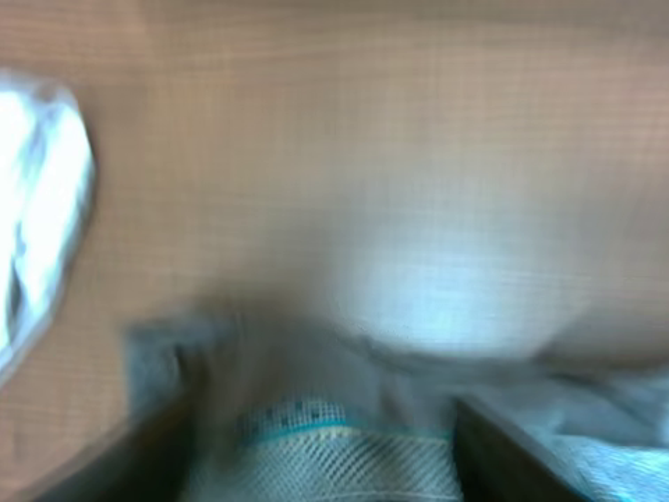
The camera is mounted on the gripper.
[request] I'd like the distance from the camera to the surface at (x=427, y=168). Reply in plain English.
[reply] The distance between the lens and the surface at (x=427, y=168) is 255 mm.
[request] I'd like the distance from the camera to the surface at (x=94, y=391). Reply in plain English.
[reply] The distance between the lens and the surface at (x=94, y=391) is 231 mm.
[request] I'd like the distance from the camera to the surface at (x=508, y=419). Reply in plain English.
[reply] The distance between the lens and the surface at (x=508, y=419) is 224 mm.
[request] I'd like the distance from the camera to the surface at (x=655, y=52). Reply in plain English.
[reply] The distance between the lens and the surface at (x=655, y=52) is 269 mm.
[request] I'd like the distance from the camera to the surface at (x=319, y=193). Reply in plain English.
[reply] The distance between the lens and the surface at (x=319, y=193) is 252 mm.
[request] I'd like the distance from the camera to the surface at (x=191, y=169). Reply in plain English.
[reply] The distance between the lens and the surface at (x=191, y=169) is 256 mm.
